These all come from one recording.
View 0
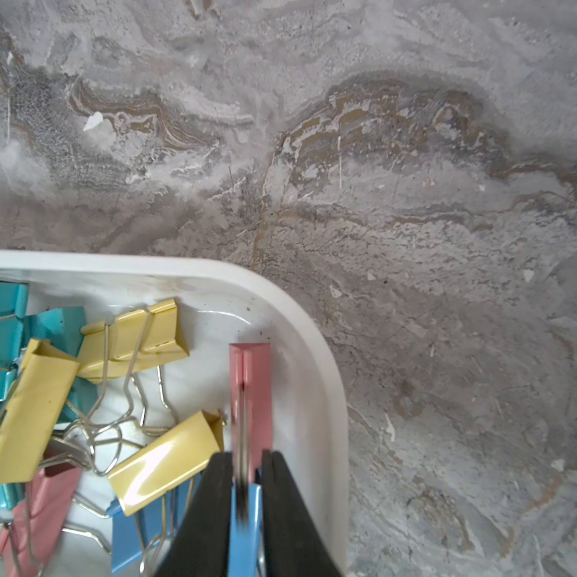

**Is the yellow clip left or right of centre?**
left

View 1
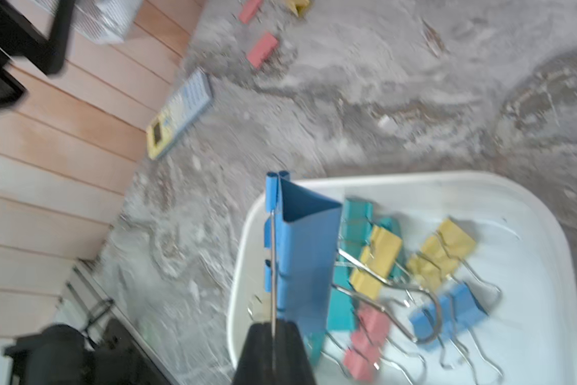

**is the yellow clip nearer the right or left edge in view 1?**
right

